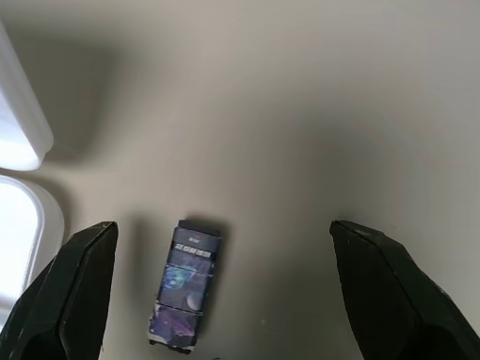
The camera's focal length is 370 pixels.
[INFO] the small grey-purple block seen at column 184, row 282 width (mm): 16
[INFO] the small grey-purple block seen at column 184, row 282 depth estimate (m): 0.122
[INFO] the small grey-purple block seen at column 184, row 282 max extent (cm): 4.0
